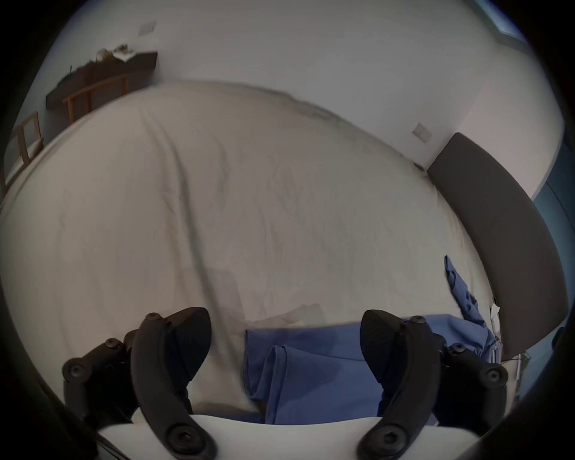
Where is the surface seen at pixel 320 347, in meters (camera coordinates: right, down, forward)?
(0.028, 0.099, 0.121)

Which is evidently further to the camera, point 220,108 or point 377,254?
point 220,108

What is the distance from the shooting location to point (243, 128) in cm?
33.5

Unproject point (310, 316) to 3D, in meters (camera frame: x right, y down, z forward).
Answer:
(0.020, 0.076, 0.138)

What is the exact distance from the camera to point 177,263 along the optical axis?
0.413 feet

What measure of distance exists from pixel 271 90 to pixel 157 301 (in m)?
1.180

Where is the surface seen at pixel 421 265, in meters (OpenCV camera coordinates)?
(0.244, 0.064, 0.245)

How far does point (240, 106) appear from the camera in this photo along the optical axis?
1.479 feet

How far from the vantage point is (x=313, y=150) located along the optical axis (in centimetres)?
36.6

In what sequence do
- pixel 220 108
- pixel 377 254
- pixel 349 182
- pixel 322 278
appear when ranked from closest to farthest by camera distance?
pixel 322 278 → pixel 377 254 → pixel 349 182 → pixel 220 108

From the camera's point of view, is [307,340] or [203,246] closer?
[307,340]

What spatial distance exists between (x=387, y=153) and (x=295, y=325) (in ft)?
3.092

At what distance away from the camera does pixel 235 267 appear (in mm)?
144

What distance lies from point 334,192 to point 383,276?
156 millimetres

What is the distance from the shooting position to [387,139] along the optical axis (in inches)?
38.74

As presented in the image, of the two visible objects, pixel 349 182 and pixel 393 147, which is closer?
pixel 349 182

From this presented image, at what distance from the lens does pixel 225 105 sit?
0.430 meters

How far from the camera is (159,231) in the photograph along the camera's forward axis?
0.136m

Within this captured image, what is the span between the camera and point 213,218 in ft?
0.548

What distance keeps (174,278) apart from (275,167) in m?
0.216

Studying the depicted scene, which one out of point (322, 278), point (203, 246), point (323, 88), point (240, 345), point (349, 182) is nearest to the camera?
point (240, 345)

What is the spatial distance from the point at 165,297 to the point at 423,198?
778 mm

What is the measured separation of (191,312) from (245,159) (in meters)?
0.238
